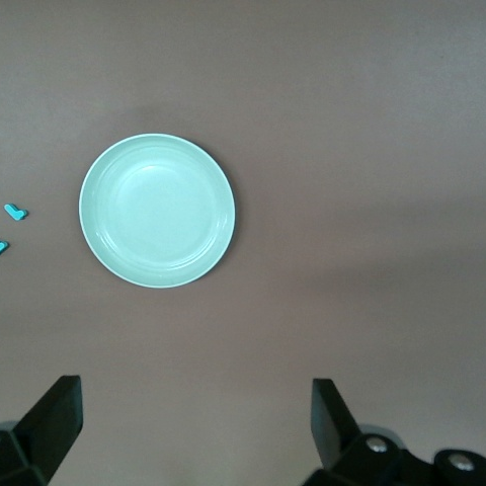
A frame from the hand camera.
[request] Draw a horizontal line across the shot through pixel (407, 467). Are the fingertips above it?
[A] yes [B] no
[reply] A
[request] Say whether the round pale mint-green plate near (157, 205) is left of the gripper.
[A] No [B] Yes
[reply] B
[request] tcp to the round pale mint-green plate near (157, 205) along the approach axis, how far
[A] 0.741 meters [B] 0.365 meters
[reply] B
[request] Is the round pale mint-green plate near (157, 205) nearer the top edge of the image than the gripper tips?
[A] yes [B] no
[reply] A
